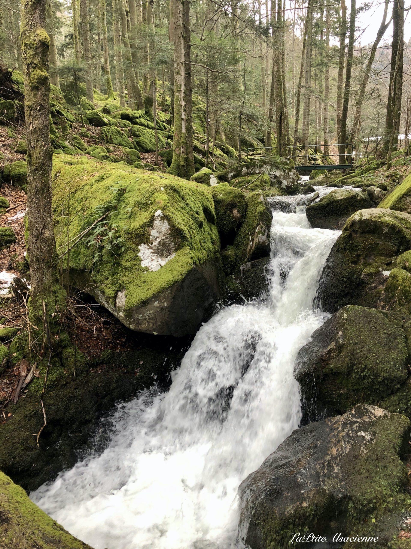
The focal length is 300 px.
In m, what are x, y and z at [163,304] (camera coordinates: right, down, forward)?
(-0.61, 0.43, 4.38)

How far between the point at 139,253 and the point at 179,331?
4.48 ft

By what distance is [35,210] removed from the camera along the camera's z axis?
375 cm

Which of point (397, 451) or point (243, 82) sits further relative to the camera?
point (243, 82)

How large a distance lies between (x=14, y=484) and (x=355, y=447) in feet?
9.72

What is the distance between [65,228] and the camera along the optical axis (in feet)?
17.4

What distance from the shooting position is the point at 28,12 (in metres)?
3.36

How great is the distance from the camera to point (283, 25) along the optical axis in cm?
1173

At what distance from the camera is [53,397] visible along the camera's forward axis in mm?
4086

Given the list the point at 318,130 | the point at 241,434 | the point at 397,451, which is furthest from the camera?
the point at 318,130

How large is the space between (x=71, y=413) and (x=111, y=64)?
2815 cm

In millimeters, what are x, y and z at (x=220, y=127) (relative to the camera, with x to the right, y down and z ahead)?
(982, -9659, 19938)

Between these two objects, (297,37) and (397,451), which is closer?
(397,451)

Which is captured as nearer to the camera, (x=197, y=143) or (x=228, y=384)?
(x=228, y=384)

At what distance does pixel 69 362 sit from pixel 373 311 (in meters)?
4.18

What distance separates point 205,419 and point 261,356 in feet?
4.21

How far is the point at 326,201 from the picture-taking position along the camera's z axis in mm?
8078

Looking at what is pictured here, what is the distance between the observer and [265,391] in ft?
14.3

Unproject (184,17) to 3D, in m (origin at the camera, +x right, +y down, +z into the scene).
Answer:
(-0.62, -7.75, 9.12)

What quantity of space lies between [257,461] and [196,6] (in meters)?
16.7

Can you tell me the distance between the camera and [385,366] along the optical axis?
3219 mm

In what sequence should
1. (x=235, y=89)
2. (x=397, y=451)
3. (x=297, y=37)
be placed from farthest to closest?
(x=297, y=37), (x=235, y=89), (x=397, y=451)

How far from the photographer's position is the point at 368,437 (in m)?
2.71
